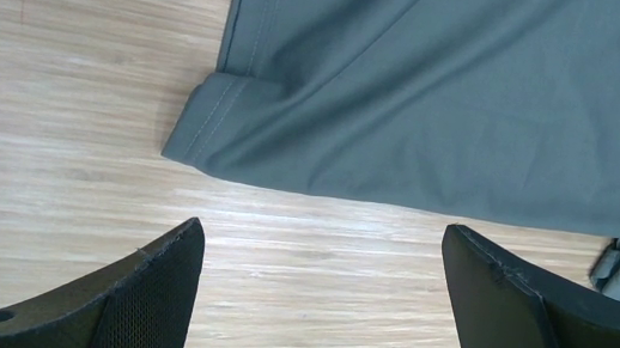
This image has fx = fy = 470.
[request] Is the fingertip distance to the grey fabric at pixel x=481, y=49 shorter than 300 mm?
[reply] yes
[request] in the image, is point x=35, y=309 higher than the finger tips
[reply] no
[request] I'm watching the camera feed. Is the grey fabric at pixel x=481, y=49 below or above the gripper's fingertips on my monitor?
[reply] above
